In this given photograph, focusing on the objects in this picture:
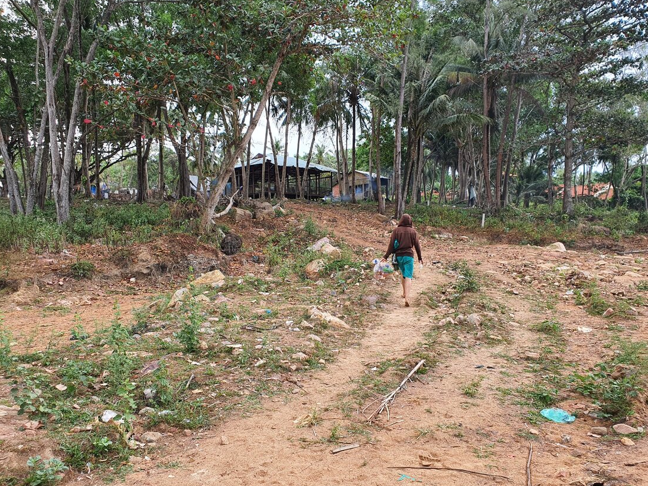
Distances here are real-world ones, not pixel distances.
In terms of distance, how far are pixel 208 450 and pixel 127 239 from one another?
26.1 feet

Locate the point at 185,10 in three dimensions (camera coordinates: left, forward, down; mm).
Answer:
(3603, 10732, -6062)

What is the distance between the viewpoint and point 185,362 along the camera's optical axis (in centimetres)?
424

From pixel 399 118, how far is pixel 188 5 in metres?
8.67

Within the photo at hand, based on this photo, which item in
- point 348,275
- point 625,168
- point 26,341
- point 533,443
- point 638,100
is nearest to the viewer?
point 533,443

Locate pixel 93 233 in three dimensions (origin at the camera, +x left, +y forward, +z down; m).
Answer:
(5.53, 9.83, -0.22)

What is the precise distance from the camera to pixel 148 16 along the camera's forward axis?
13.8 metres

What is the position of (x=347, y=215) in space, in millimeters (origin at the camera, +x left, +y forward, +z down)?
(-1048, 17762, -1191)

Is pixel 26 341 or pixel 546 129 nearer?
pixel 26 341

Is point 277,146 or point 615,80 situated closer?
point 615,80

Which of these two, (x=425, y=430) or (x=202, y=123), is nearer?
(x=425, y=430)

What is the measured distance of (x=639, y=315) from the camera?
5938 mm

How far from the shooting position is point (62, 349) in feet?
15.0

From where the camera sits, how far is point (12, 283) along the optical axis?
745cm

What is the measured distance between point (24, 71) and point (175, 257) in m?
11.2

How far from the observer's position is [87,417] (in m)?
3.10

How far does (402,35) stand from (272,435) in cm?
999

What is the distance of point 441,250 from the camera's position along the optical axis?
41.6ft

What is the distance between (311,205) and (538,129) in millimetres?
20235

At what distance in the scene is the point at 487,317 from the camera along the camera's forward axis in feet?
19.2

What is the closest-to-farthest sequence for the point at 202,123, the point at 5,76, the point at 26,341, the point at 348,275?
the point at 26,341
the point at 348,275
the point at 202,123
the point at 5,76

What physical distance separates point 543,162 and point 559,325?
37486mm

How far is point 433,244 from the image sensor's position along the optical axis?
14.0 metres
